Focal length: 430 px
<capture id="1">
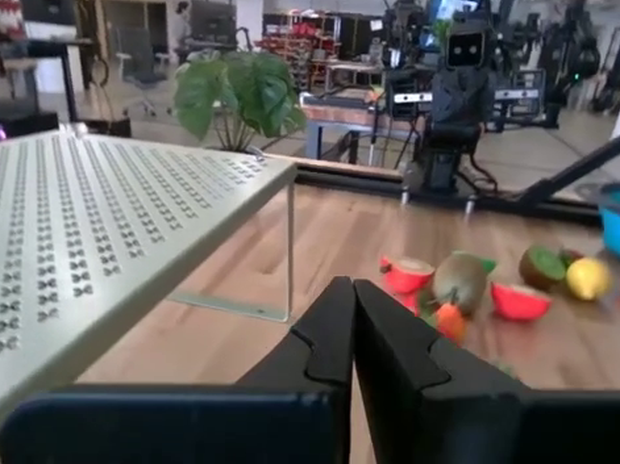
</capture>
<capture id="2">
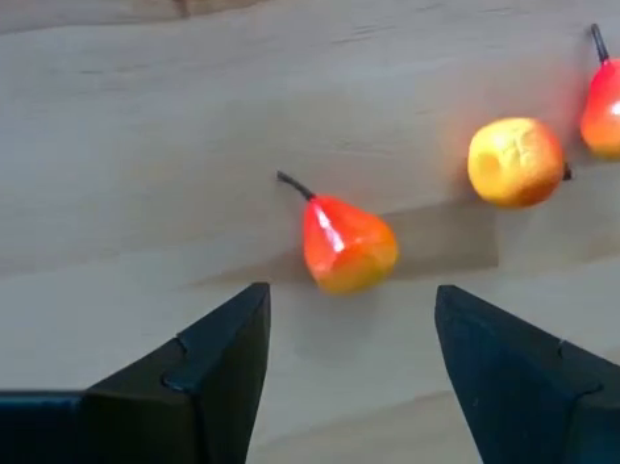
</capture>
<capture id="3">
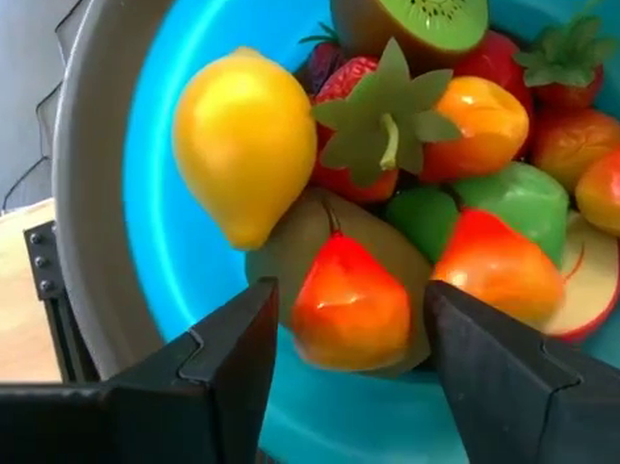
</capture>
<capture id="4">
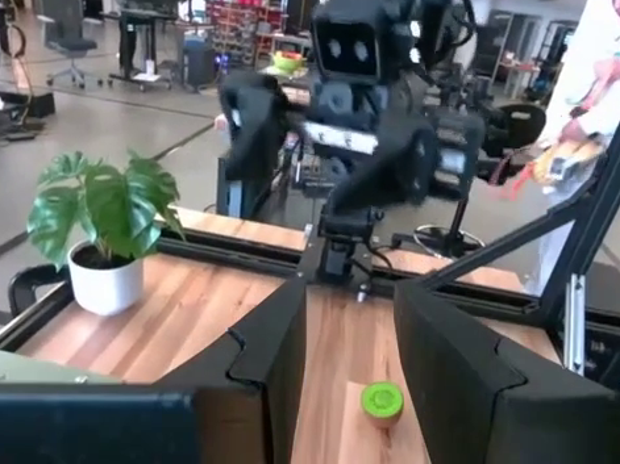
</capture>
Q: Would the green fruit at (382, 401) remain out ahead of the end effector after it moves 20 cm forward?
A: Yes
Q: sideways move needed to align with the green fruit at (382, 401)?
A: Right by 6.9 cm
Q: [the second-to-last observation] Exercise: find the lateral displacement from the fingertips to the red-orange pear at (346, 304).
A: Left by 0.2 cm
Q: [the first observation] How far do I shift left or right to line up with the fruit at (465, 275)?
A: Right by 15.2 cm
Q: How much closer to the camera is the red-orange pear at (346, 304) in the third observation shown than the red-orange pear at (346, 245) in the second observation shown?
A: 3.6 cm
